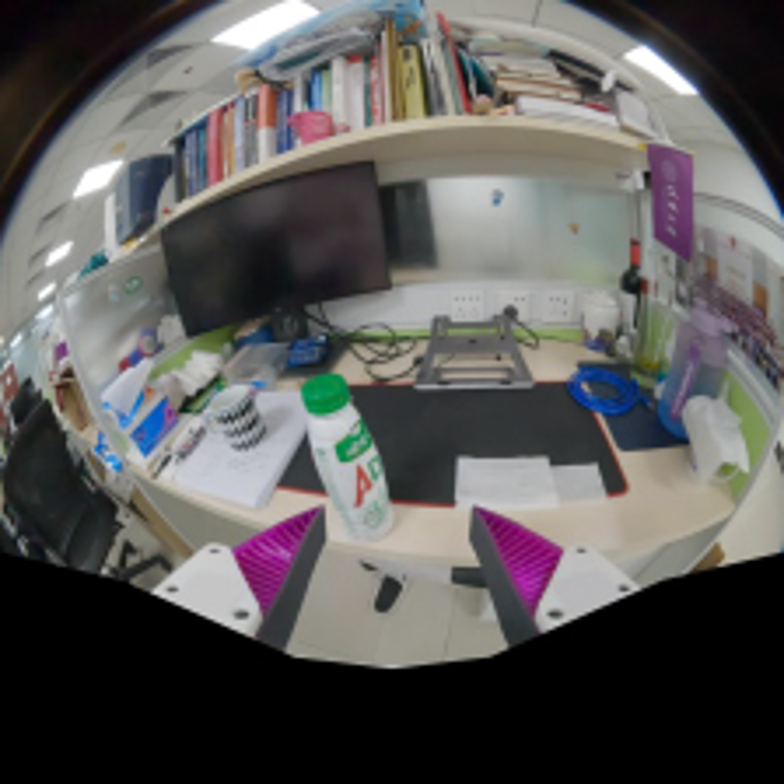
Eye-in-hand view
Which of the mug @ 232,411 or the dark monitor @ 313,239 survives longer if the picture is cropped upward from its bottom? the dark monitor
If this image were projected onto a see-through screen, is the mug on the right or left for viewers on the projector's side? left
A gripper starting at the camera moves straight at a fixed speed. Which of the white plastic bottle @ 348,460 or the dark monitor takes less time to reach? the white plastic bottle
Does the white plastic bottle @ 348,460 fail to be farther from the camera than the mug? yes
